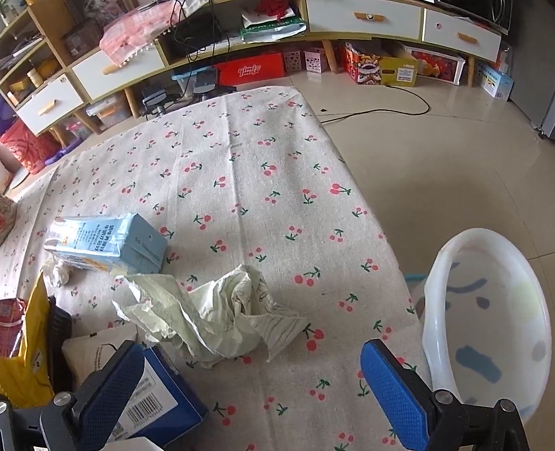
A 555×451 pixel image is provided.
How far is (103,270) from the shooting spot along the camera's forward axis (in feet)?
0.605

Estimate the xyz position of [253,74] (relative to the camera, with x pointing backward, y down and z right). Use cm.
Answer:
(-97.0, -63.2, -8.2)

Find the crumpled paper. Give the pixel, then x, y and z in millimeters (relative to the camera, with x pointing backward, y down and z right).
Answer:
(222, 314), at (-135, 48, -30)

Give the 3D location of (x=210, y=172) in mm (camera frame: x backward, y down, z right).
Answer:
(-246, -53, -63)

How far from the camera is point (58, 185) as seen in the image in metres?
0.295

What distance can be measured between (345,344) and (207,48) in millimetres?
1038

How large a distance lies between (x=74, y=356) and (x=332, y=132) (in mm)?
787

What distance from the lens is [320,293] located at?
6.77 inches

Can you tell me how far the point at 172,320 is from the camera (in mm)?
120

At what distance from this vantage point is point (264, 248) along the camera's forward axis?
0.194 meters

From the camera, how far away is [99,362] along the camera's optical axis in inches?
5.48

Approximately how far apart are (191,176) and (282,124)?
116 mm

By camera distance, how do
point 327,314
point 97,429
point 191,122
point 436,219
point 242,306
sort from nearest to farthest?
point 97,429 → point 242,306 → point 327,314 → point 191,122 → point 436,219

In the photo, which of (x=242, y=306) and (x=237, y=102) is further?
(x=237, y=102)

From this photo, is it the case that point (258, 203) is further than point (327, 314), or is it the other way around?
point (258, 203)

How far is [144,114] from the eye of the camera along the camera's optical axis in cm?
89.8

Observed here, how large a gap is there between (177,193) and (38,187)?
1.020ft

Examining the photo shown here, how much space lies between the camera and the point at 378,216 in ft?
1.880
